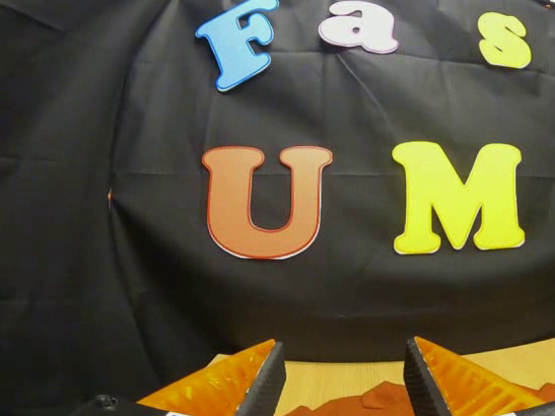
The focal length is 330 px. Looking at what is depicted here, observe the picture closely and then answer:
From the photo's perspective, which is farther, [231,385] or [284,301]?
[284,301]

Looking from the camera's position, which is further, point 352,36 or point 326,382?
point 352,36

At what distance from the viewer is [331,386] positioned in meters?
0.624

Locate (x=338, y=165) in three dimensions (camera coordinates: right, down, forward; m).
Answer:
(0.142, -0.114, 0.753)

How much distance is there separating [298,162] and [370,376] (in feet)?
2.003

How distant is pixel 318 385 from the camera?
63.4 cm

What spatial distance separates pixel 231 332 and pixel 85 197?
0.553 metres

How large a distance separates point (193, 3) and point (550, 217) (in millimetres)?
1333

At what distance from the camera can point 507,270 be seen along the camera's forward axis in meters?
0.634

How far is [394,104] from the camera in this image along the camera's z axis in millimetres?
737

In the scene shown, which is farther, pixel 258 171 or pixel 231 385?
pixel 258 171

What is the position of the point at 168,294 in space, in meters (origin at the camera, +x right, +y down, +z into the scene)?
(-0.308, 0.262, 0.830)

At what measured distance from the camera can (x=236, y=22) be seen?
2.727 feet

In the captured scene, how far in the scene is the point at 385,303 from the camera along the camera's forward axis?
704 mm

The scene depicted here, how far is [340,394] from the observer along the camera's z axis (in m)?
0.586

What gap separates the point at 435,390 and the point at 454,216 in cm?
70.3

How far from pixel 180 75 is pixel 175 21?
10.24 inches

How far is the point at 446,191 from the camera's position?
691mm

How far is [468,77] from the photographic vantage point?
0.702m

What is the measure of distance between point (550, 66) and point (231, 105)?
3.203ft

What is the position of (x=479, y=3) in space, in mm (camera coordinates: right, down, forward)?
(592, -767, 693)
